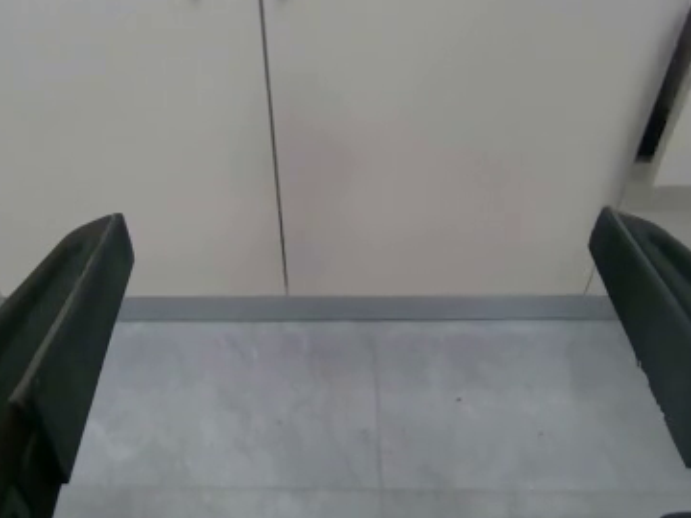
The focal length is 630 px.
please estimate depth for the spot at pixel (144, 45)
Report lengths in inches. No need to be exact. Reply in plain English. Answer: Seen from the camera, the spot at pixel (144, 45) lies at a depth of 24 inches.
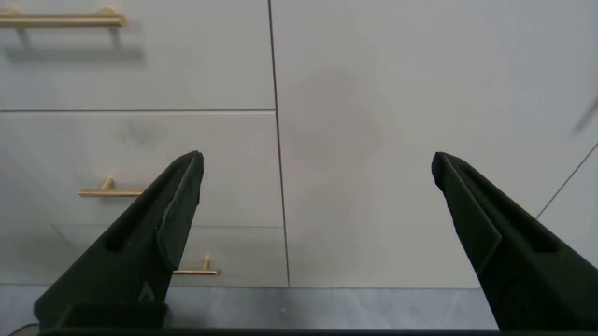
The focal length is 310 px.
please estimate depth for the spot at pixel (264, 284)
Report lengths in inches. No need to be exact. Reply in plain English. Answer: Seen from the camera, the spot at pixel (264, 284) lies at a depth of 29 inches.
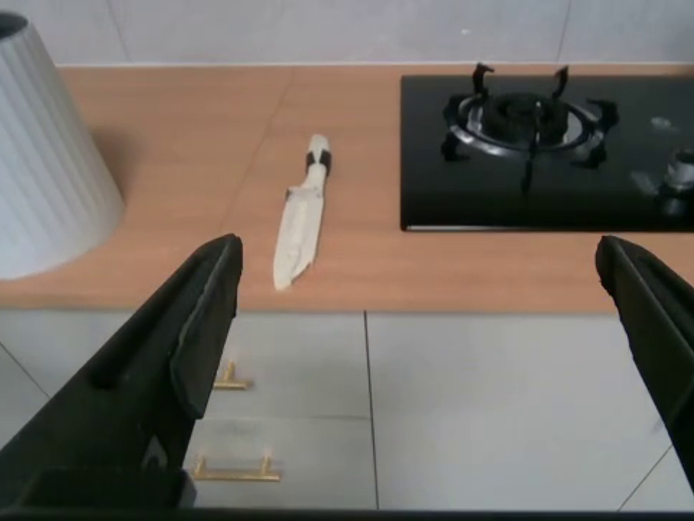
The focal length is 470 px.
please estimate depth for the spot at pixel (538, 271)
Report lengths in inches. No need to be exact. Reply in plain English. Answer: Seen from the camera, the spot at pixel (538, 271) lies at a depth of 18 inches.
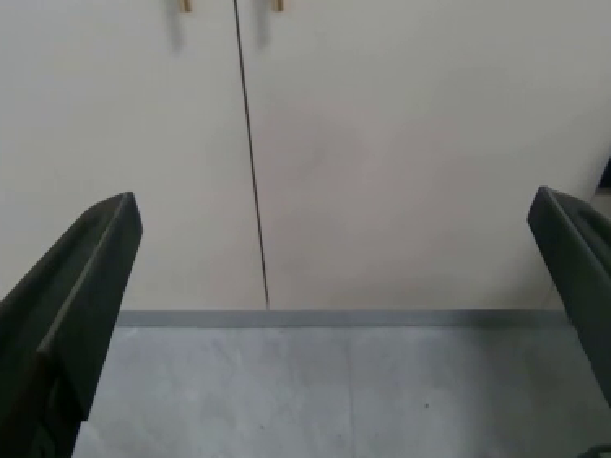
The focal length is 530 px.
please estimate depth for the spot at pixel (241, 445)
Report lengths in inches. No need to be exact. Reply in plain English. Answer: Seen from the camera, the spot at pixel (241, 445) lies at a depth of 30 inches.
